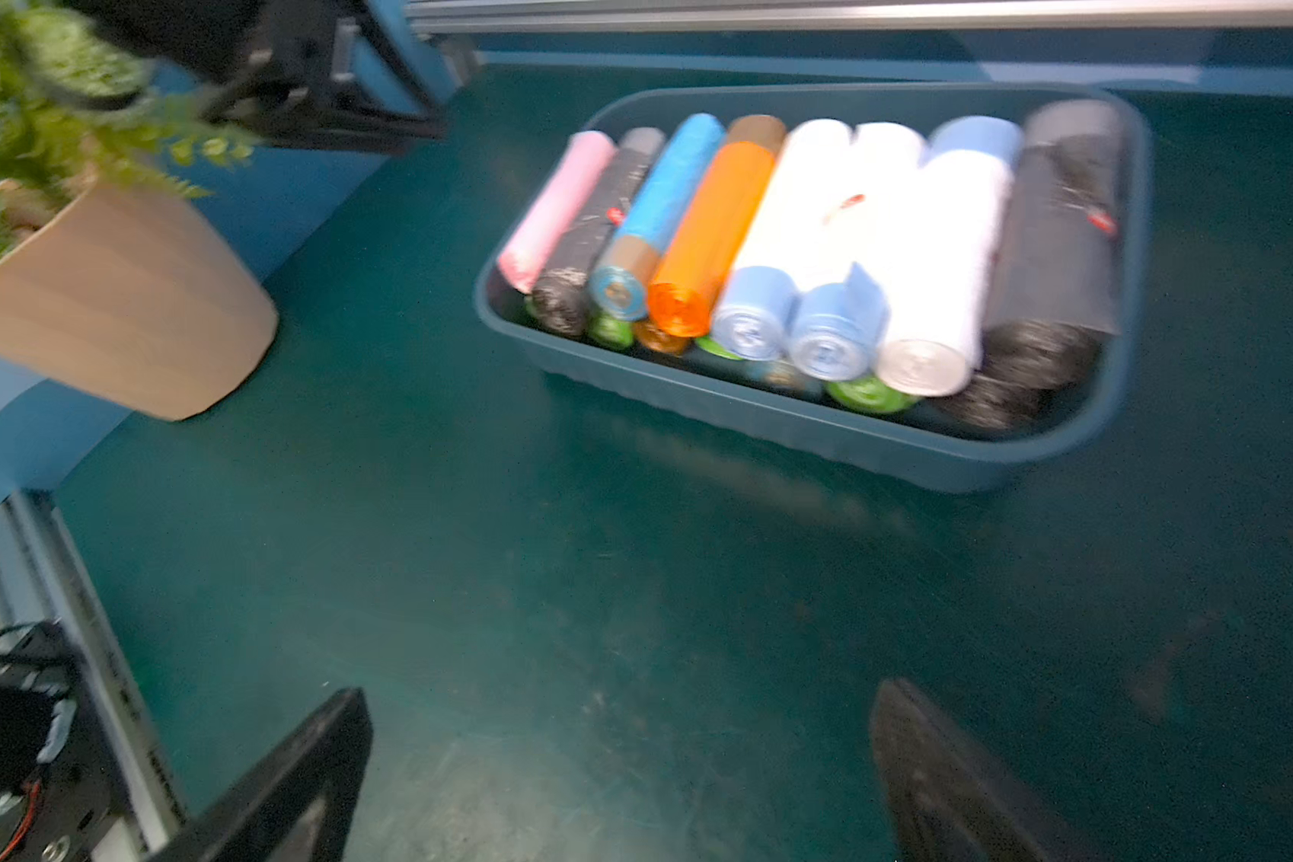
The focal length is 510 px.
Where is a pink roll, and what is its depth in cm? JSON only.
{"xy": [556, 207], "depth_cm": 37.8}
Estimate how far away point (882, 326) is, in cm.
25.3
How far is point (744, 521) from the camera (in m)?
0.301
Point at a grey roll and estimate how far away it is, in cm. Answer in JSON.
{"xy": [561, 296], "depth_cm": 34.1}
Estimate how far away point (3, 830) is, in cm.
32.3
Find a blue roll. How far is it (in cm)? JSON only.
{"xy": [627, 264], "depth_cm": 32.0}
